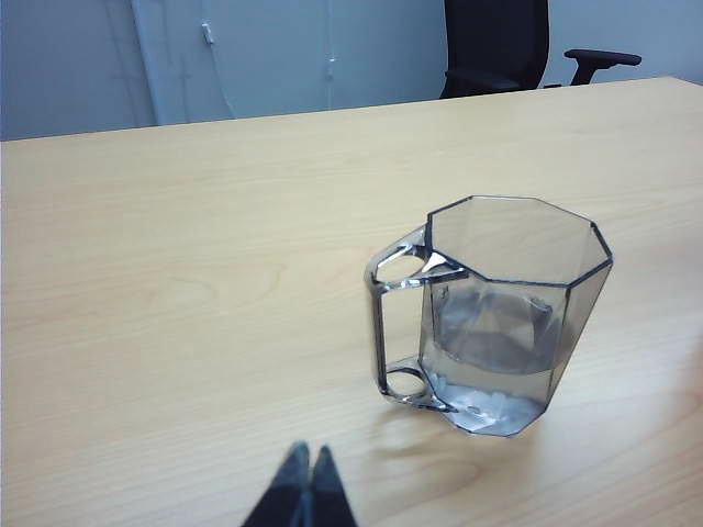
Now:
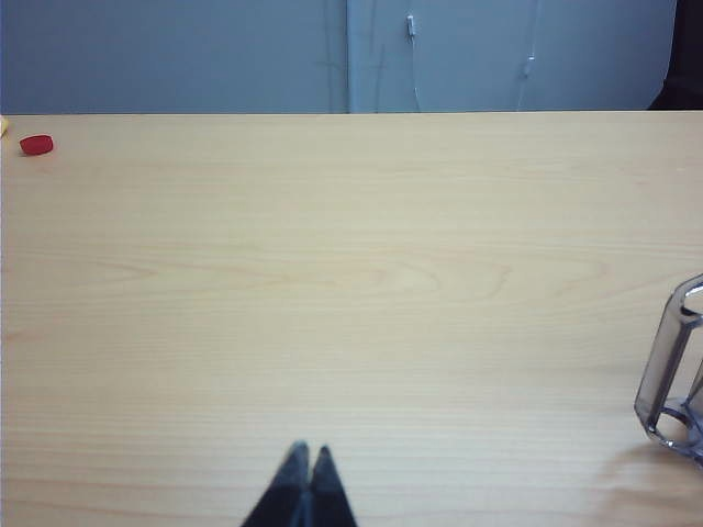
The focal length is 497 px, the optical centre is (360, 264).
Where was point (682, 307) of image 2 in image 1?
[373, 278]
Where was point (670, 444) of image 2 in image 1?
[405, 399]
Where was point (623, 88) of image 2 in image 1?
[417, 82]
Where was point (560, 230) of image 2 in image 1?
[334, 221]
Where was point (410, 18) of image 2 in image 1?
[205, 25]
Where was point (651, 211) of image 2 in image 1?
[412, 192]
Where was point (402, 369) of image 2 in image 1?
[168, 389]
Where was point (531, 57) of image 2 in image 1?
[331, 58]
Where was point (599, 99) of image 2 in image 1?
[399, 93]
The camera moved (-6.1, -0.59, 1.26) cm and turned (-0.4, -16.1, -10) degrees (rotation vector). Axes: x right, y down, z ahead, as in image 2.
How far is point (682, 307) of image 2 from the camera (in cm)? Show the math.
In image 1: (373, 278)
Lens distortion: small
Without the rotation = (373, 278) rotated by (0.4, 16.1, 10) degrees = (514, 290)
Shift in x = 514 - 682 = -168 px
Pixels from centre = 514 - 360 = 154 px
Depth = (focal length * move right - pixels from centre * move ahead) / shift = (497 * (-6.1) - 154 * 1.26) / (-168) = (-3031.7 - 194.04) / (-168) = -3225.74 / (-168) = 19.2 cm
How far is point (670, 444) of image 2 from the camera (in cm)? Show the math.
In image 1: (405, 399)
Lens distortion: small
Without the rotation = (405, 399) rotated by (0.4, 16.1, 10) degrees = (526, 422)
Shift in x = 526 - 670 = -144 px
Pixels from centre = 526 - 360 = 166 px
Depth = (focal length * move right - pixels from centre * move ahead) / shift = (497 * (-6.1) - 166 * 1.26) / (-144) = (-3031.7 - 209.16) / (-144) = -3240.86 / (-144) = 22.5 cm
